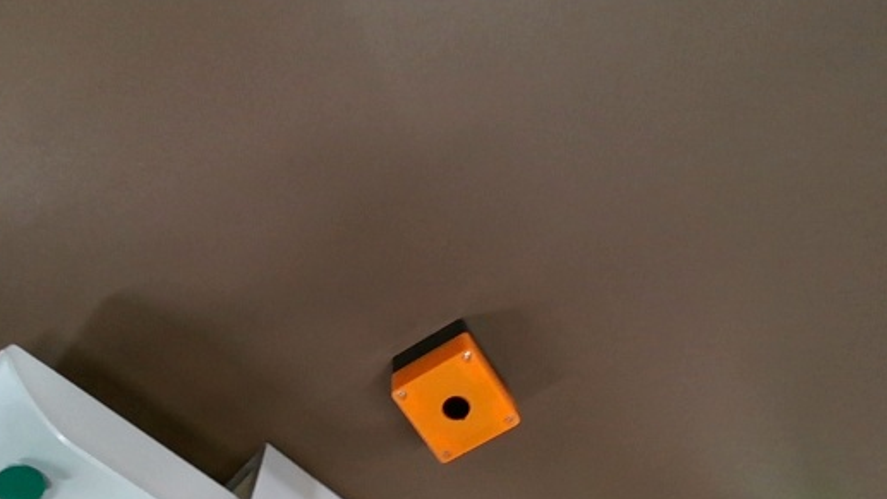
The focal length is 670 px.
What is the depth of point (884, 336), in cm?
54.2
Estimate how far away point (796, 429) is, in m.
0.580
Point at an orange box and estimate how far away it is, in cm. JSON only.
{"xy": [452, 395], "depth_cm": 51.4}
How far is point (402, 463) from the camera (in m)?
0.614
